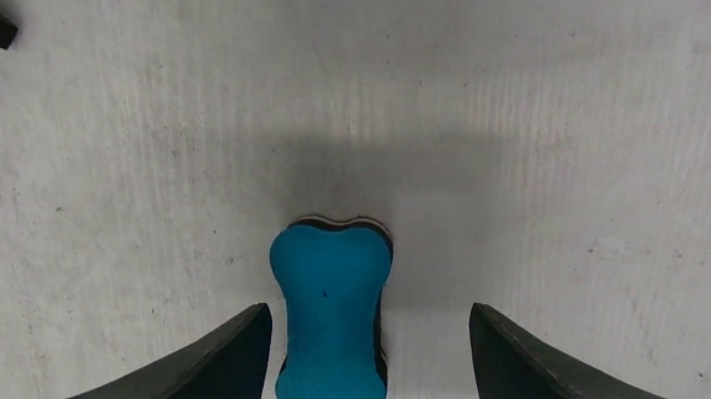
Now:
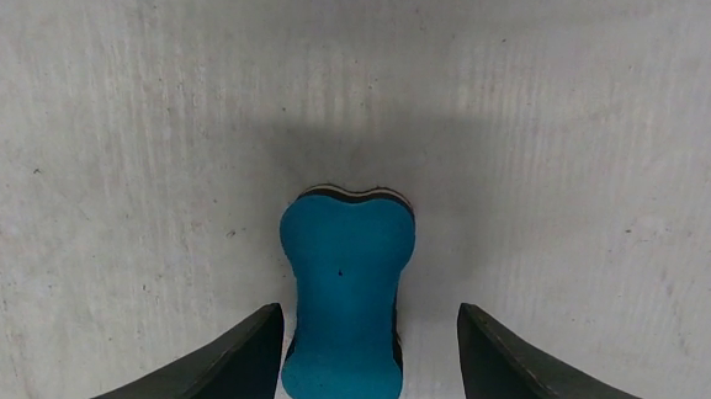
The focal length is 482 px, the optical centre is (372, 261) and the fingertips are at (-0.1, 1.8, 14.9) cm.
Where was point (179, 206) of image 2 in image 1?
[183, 237]
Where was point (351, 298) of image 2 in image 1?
[336, 317]
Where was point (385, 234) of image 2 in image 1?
[364, 259]
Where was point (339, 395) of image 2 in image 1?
out of view
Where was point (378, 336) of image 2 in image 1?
[362, 352]
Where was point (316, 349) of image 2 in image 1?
[305, 364]
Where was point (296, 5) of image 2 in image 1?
[281, 60]
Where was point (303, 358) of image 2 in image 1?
[295, 373]
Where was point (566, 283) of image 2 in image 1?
[536, 300]
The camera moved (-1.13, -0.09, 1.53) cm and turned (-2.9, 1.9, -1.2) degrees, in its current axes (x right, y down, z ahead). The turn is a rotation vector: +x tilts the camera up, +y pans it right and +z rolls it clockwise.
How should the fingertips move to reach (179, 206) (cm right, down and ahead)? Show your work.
Same point in image 1: (183, 237)
Lens distortion: small
With the camera's turn undone = (183, 237) rotated by (2.9, -1.9, 1.2) degrees = (164, 208)
Parallax in x = 164 - 179 = -15 px
Pixels from centre = 164 - 372 = -208 px
Depth = (focal length * move right - pixels from centre * move ahead) / parallax = (482 * (-1.13) - (-208) * 1.53) / (-15) = (-544.66 - (-318.24)) / (-15) = -226.42 / (-15) = 15.1 cm
Right of the camera = (x - centre x) * depth / focal length = (179 - 372) * 15.1 / 482 = -6.0 cm
Down from the camera = (y - centre y) * depth / focal length = (206 - 261) * 15.1 / 482 = -1.7 cm
From the fingertips = (right, down, depth) - fingertips = (-6.0, -1.7, 15.1) - (-0.1, 1.8, 14.9) = (-5.9, -3.5, 0.2) cm
Would the fingertips close on that exact spot? no
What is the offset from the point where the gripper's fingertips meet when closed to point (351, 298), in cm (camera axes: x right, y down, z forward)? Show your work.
Same point in image 1: (336, 317)
Lens distortion: small
With the camera's turn undone = (336, 317) rotated by (2.9, -1.9, 1.2) degrees = (319, 292)
Parallax in x = 319 - 351 = -32 px
Pixels from centre = 319 - 372 = -53 px
Depth = (focal length * move right - pixels from centre * move ahead) / parallax = (482 * (-1.13) - (-53) * 1.53) / (-32) = (-544.66 - (-81.09)) / (-32) = -463.57 / (-32) = 14.5 cm
Right of the camera = (x - centre x) * depth / focal length = (351 - 372) * 14.5 / 482 = -0.6 cm
Down from the camera = (y - centre y) * depth / focal length = (298 - 261) * 14.5 / 482 = 1.1 cm
From the fingertips = (right, down, depth) - fingertips = (-0.6, 1.1, 14.5) - (-0.1, 1.8, 14.9) = (-0.5, -0.7, -0.4) cm
Would the fingertips close on that exact spot? yes
